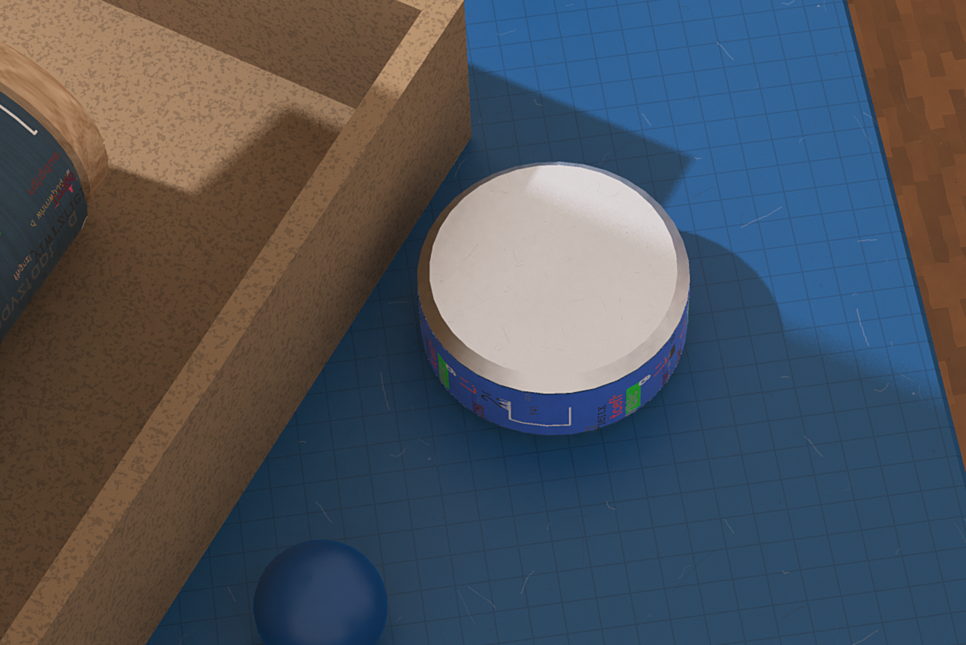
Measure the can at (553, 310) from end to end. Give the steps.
Real size ≈ 8.8 cm
Edges: (553, 162), (553, 435)
Apparent size = 435 - 162 = 273 px
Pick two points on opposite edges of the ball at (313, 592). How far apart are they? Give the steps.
Real size ≈ 3.8 cm
Edges: (255, 592), (386, 592)
Apparent size = 386 - 255 = 131 px
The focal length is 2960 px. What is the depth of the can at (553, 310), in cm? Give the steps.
Distance = focal length · real size / apparent size = 2960 · 8.8 / 273 = 95.4 cm
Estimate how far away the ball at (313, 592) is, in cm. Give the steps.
Distance = focal length · real size / apparent size = 2960 · 3.8 / 131 = 85.9 cm
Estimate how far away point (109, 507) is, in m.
0.835
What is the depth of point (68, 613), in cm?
82.6
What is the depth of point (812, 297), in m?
0.952
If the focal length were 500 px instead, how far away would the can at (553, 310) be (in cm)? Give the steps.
Distance = focal length · real size / apparent size = 500 · 8.8 / 273 = 16.1 cm
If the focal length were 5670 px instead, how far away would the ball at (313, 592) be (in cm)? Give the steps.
Distance = focal length · real size / apparent size = 5670 · 3.8 / 131 = 164.5 cm
